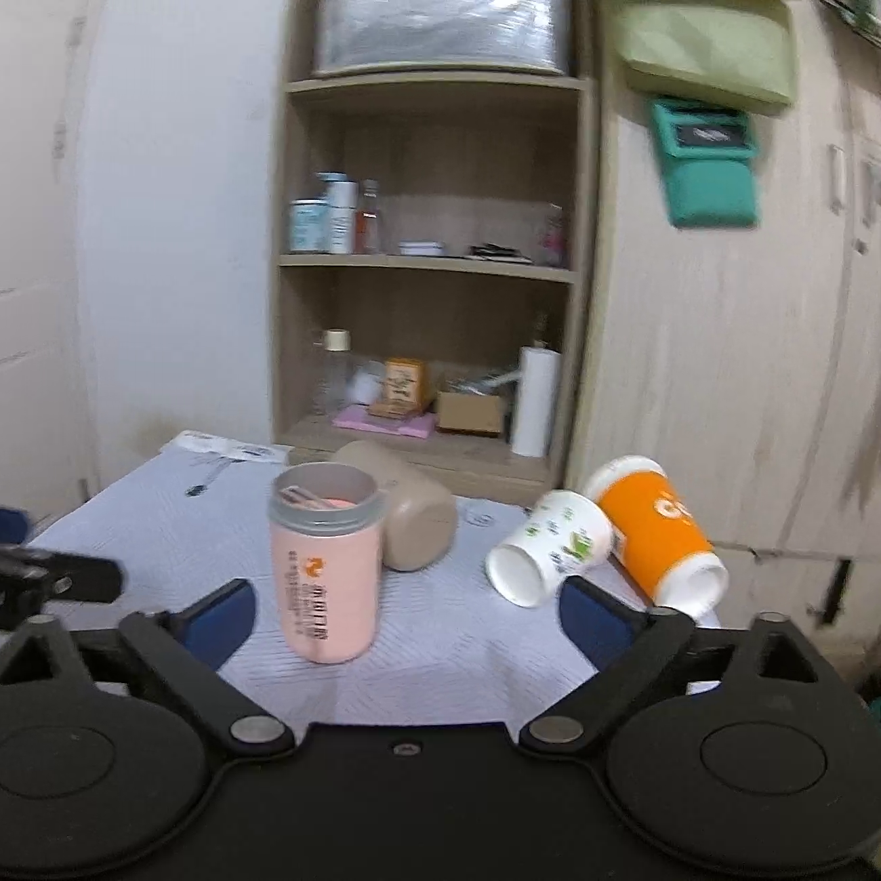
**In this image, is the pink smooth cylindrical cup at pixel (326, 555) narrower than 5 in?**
yes

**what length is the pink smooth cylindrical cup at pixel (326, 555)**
4.7 in

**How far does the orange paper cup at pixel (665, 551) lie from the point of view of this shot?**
13.2 in

